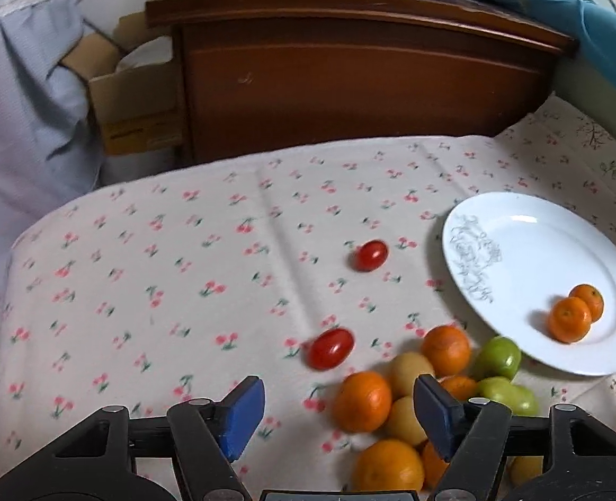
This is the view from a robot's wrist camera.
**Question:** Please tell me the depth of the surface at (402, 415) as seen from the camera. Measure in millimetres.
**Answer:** 187 millimetres

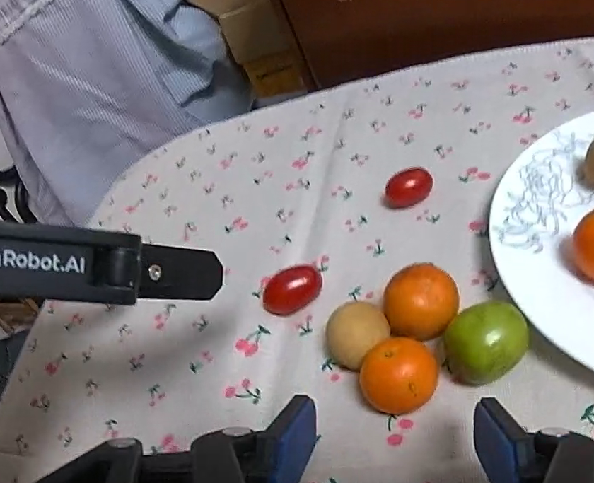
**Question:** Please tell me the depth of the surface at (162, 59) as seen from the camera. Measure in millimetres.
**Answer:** 641 millimetres

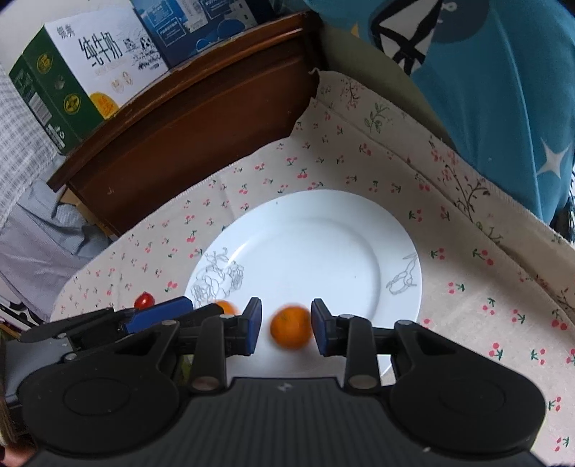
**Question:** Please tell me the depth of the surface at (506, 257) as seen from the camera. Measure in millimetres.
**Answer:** 133 millimetres

